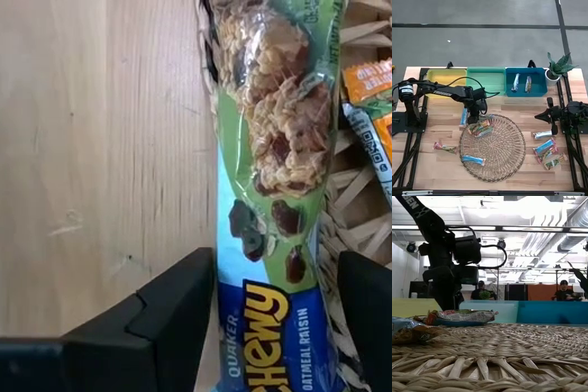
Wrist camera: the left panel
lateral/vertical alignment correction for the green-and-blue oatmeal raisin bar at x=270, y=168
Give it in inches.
0.2in left, 1.3in up

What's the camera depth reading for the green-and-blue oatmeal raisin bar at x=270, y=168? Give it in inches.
3.5in

